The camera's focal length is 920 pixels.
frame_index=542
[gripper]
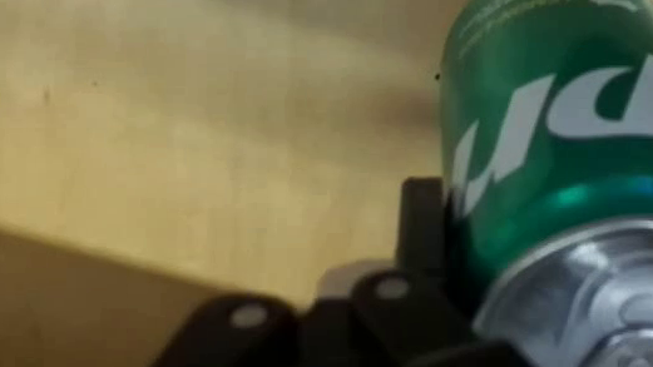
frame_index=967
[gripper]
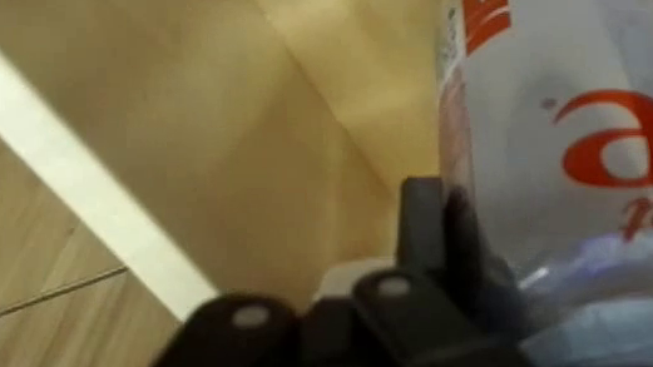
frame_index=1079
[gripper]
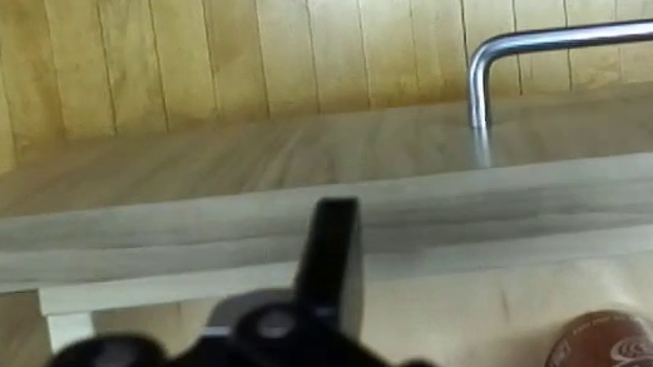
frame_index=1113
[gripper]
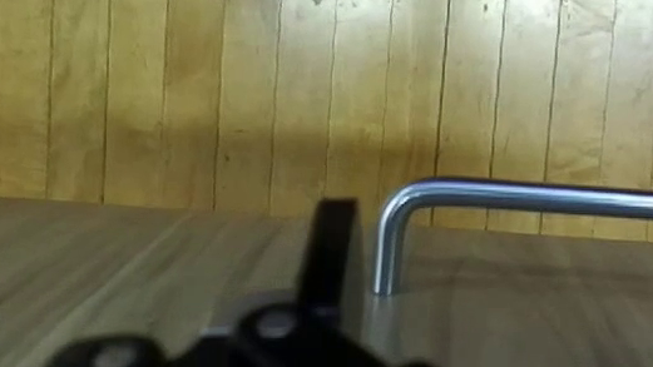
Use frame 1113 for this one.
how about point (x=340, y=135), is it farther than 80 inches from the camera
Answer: no
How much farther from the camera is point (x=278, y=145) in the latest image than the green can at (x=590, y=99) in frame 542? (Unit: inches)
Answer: 32.5
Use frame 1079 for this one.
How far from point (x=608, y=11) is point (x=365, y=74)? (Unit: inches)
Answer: 11.2
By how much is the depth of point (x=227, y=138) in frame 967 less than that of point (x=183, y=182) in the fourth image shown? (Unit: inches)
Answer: 29.8
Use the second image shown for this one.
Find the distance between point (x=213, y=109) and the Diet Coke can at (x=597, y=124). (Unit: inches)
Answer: 4.1
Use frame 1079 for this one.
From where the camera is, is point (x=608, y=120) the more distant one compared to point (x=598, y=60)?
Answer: no
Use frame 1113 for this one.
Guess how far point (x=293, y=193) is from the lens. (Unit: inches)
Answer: 38.3
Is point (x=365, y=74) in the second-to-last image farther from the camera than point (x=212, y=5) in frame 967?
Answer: yes
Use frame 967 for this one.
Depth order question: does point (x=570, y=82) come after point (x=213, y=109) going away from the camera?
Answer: no
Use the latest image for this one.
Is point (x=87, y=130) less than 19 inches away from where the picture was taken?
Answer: no
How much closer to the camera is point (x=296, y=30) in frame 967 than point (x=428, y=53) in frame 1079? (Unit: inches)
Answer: 30.2
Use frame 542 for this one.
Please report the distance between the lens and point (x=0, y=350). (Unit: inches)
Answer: 12.2
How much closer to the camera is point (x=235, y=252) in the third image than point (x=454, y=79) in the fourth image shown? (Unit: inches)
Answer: 27.5
